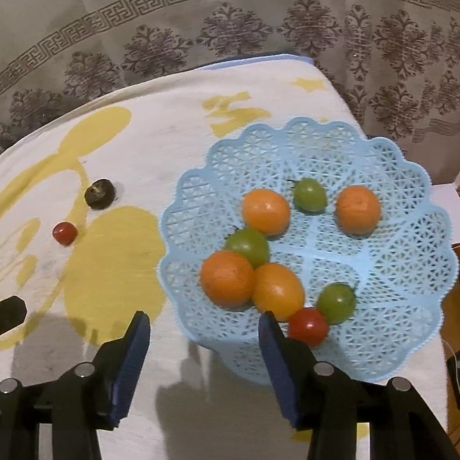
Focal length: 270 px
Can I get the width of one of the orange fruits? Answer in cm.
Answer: 3.5
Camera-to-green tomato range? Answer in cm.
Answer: 19.2
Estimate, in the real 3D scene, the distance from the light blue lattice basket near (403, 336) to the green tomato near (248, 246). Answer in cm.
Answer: 12.5
